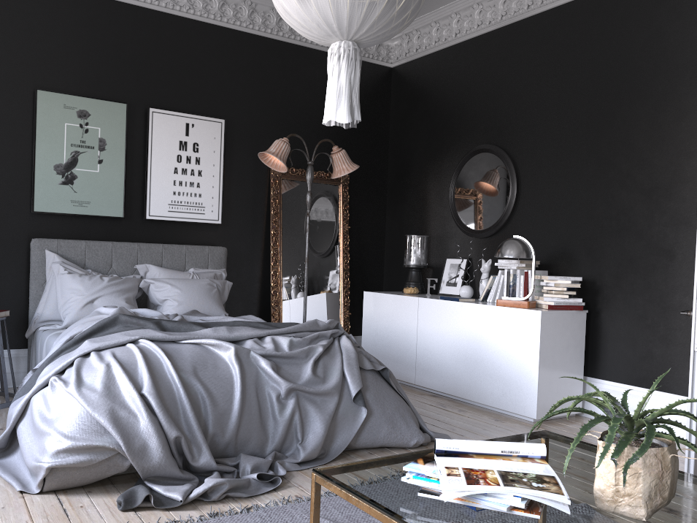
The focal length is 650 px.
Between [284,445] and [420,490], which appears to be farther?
[284,445]

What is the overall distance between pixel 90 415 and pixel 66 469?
0.90 feet

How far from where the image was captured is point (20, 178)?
561 centimetres

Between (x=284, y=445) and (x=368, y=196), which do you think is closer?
(x=284, y=445)

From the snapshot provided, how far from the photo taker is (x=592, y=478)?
79.5 inches

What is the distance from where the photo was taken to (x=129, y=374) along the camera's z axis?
3512mm

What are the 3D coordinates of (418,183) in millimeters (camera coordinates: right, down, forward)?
(787, -872, 7289)

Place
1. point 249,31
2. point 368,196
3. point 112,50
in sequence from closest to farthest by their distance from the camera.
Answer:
point 112,50
point 249,31
point 368,196

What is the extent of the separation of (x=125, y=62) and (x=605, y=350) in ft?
16.3

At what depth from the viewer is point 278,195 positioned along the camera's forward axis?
22.7 feet

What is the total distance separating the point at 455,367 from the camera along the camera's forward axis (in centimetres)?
575

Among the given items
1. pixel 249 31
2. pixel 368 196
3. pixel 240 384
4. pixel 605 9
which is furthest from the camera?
pixel 368 196

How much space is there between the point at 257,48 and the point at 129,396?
14.8 ft

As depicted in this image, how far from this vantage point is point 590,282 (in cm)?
538

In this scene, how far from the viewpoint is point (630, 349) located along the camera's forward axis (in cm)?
506

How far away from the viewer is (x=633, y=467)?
1690 mm

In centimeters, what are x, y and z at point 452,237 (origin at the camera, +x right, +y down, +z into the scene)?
(109, -26, 680)

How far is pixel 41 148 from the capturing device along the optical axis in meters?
5.65

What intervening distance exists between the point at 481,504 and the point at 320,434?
2.28 m

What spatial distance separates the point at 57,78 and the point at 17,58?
0.34 metres

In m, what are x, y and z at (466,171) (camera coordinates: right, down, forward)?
(1.20, -0.92, 6.62)

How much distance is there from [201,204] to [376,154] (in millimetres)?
2275
